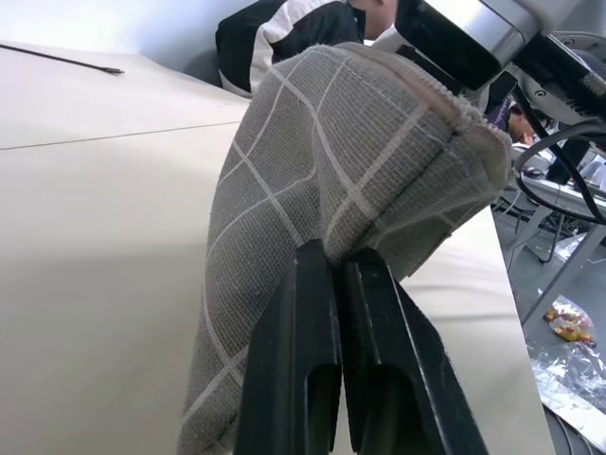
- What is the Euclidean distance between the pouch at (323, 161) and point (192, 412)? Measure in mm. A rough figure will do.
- 71 mm.
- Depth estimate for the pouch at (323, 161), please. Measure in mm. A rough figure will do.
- 94 mm.
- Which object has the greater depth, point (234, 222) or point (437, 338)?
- Point (234, 222).
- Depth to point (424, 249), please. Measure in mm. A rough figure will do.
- 103 mm.
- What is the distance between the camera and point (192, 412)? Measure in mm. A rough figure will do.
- 94 mm.
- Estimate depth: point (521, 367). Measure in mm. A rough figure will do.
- 267 mm.
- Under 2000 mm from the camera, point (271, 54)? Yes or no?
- Yes.
